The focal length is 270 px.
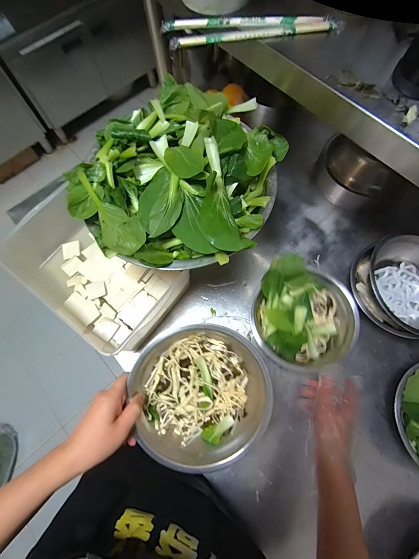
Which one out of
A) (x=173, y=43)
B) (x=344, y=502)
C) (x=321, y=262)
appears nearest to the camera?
(x=344, y=502)

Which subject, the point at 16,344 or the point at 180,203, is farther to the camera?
the point at 16,344

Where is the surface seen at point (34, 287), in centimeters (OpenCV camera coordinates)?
(-37.2, 1.7, 57.2)

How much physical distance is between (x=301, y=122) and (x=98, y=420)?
80.3cm

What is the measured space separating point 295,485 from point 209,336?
326 millimetres

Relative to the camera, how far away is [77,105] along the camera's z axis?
5.120ft

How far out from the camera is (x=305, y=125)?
2.357 ft

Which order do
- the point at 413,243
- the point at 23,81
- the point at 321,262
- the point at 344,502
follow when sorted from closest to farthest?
the point at 344,502 → the point at 413,243 → the point at 321,262 → the point at 23,81

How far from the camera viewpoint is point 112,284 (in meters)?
0.54

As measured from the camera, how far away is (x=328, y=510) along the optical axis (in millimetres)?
323

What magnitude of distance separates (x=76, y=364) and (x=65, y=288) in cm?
96.9

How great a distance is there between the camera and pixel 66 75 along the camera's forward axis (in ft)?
4.61

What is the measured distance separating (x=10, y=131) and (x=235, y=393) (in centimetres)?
175.7

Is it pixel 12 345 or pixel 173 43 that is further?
pixel 12 345

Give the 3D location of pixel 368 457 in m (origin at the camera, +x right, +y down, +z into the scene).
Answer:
(0.280, 0.313, 0.473)

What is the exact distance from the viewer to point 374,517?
1.458 ft

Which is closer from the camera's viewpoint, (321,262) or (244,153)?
(244,153)

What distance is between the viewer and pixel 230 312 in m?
0.56

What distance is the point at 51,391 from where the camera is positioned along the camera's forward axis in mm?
1314

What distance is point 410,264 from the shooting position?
1.799ft

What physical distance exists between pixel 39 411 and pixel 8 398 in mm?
150

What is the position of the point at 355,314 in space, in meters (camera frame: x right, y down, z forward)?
(0.265, 0.063, 0.488)

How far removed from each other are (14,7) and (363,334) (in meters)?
1.70
